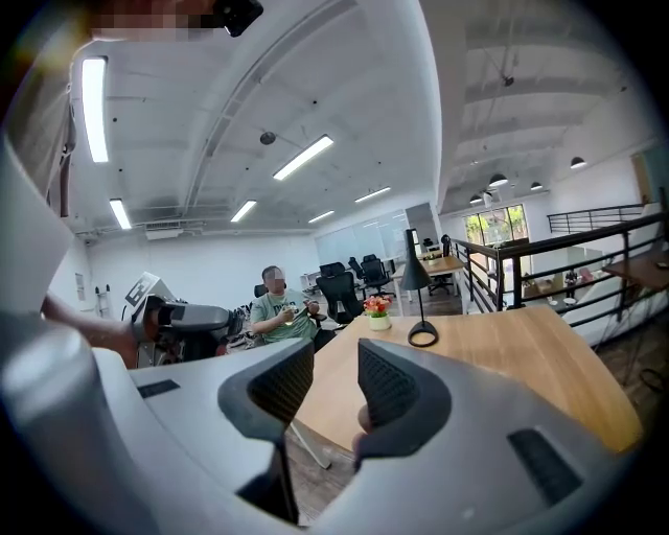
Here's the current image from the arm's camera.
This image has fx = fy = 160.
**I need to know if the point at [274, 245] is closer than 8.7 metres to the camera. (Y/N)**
Y

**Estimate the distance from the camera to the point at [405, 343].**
About 0.66 metres

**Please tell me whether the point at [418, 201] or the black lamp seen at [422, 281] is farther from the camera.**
The point at [418, 201]

